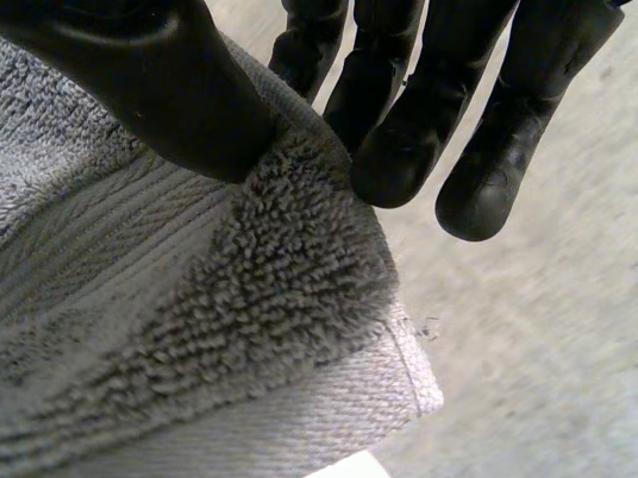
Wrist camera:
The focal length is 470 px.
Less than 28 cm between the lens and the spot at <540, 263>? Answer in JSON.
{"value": false}

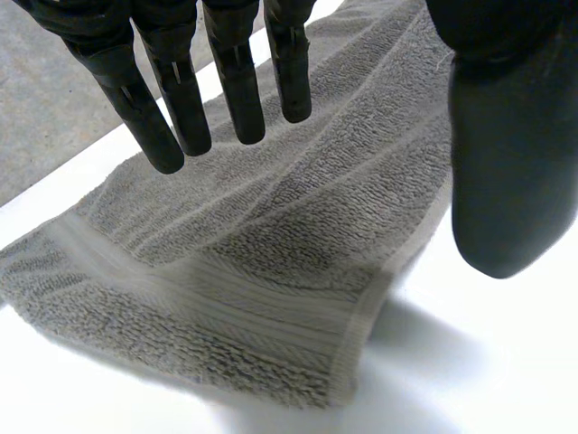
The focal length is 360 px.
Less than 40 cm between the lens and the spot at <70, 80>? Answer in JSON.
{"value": false}

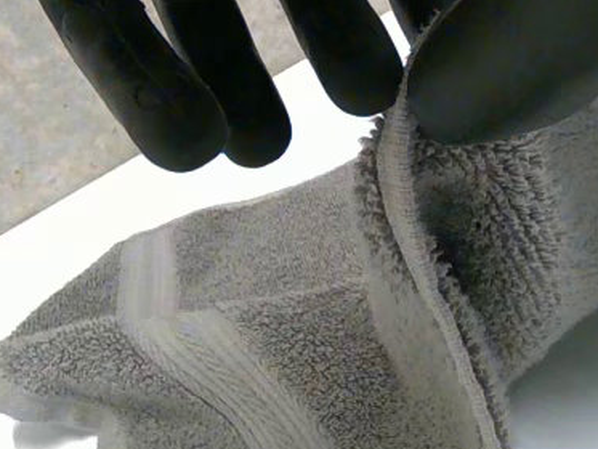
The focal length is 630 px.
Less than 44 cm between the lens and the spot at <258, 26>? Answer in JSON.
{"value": false}

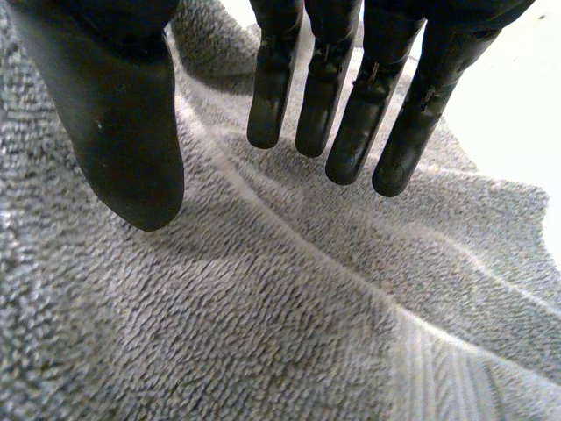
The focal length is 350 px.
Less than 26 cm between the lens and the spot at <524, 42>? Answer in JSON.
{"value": false}

